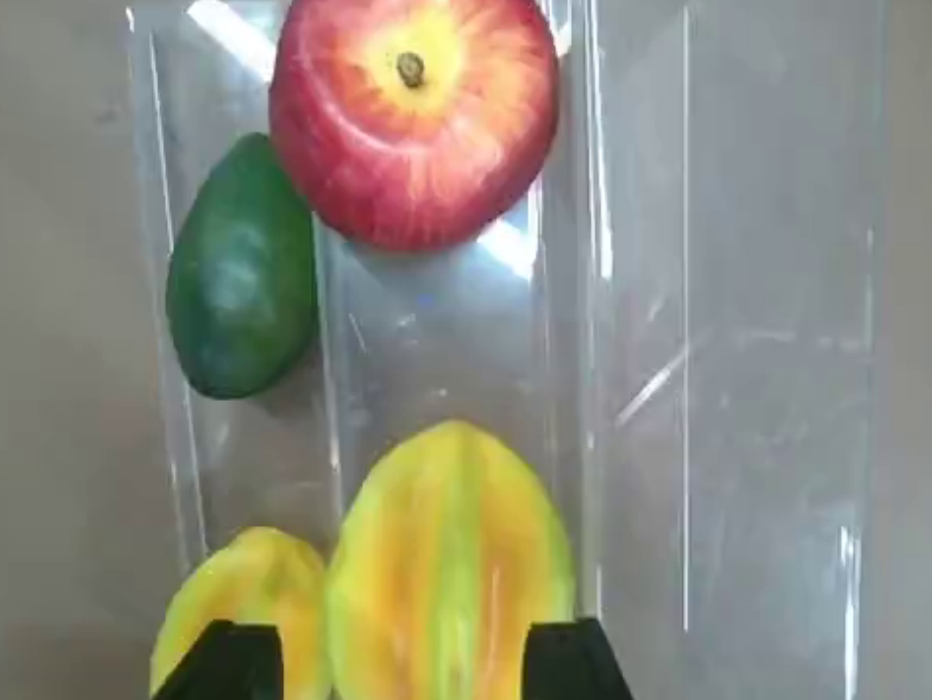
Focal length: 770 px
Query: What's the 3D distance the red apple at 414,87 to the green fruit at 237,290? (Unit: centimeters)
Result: 11.1
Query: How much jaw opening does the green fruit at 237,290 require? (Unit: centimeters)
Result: 5.1
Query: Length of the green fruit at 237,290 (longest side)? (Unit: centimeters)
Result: 9.3
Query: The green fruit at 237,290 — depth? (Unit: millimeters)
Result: 264
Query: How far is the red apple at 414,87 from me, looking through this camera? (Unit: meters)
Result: 0.182
